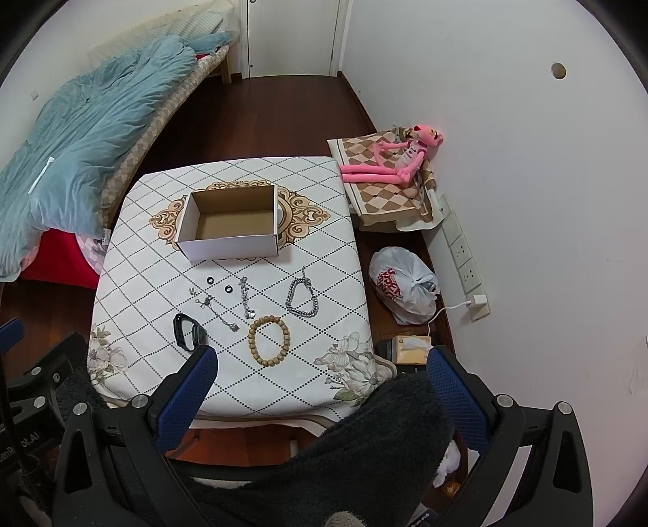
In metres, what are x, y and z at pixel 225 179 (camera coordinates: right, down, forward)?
(-0.236, -0.235, 0.547)

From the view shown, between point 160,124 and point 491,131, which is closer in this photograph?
point 491,131

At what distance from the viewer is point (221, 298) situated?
0.42 meters

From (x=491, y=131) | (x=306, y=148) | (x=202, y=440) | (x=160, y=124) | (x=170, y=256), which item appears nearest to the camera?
(x=170, y=256)

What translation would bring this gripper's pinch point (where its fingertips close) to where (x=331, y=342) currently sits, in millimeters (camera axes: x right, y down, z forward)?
(15, 74, 276)

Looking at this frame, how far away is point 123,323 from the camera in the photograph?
0.37m

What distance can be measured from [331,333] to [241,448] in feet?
1.96

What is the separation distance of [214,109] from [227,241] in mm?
1799

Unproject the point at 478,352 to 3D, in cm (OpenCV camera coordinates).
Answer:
(49.6, 24.1, 64.9)

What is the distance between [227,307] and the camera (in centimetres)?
41.3

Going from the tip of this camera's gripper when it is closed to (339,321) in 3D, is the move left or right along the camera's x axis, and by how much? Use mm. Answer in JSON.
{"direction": "right", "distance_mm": 30}

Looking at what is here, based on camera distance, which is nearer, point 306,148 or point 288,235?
point 288,235

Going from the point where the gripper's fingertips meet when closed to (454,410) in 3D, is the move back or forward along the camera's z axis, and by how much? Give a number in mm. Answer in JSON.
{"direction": "back", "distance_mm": 54}

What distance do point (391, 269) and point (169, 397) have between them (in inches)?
31.59

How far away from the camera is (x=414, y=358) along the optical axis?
2.493 ft

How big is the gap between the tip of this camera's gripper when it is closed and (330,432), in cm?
28.4

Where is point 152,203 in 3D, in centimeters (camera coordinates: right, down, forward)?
(-42.2, -17.9, 50.1)

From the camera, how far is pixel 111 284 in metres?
0.40

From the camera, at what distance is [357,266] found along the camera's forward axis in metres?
0.47

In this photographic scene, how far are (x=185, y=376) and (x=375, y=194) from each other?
0.91 meters

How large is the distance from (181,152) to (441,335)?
1.70 meters

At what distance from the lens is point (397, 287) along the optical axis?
2.500ft

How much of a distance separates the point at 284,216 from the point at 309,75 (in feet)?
7.75

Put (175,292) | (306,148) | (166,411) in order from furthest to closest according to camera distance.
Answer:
(306,148) → (175,292) → (166,411)

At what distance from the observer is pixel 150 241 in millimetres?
455

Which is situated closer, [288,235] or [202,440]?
[288,235]

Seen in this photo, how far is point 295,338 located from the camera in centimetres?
40.3
